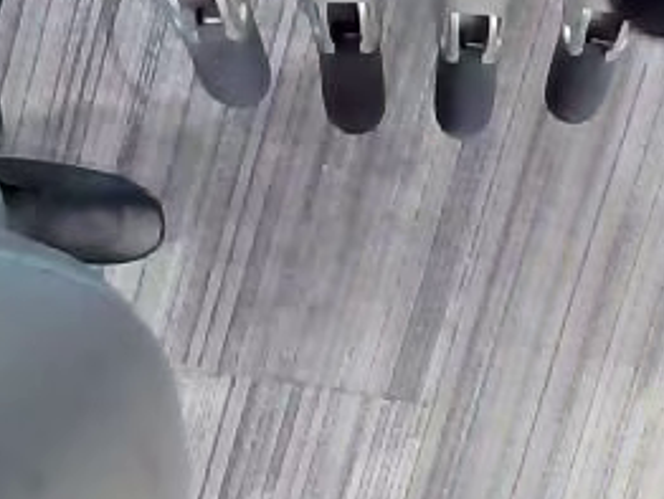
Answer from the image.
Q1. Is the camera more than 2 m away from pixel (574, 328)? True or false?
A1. false

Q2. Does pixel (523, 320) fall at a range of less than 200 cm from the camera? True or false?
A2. true

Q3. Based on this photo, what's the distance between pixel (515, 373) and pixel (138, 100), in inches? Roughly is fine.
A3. 16 in

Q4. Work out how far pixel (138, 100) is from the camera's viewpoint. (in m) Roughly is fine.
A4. 0.61 m

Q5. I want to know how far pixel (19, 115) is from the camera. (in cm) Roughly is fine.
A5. 59 cm

